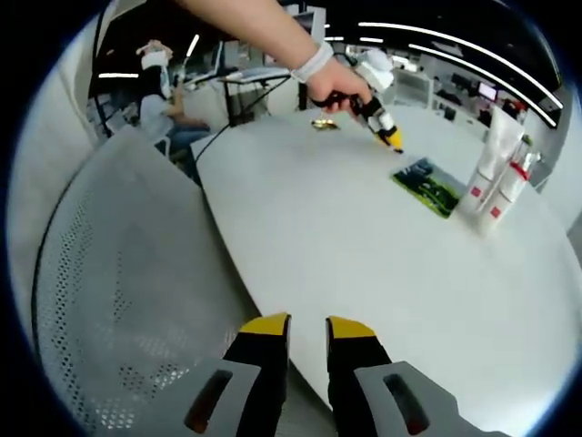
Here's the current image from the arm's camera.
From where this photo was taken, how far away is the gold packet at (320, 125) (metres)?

The gold packet at (320, 125) sits about 0.428 metres away.

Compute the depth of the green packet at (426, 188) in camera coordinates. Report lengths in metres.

0.265 metres from the camera.

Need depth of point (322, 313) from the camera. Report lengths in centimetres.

Maybe 15.5 centimetres.

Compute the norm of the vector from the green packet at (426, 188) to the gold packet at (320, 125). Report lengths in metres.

Around 0.295 metres, point to point.

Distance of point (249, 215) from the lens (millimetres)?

Roughly 231 millimetres.

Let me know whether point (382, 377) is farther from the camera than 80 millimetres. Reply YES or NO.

NO

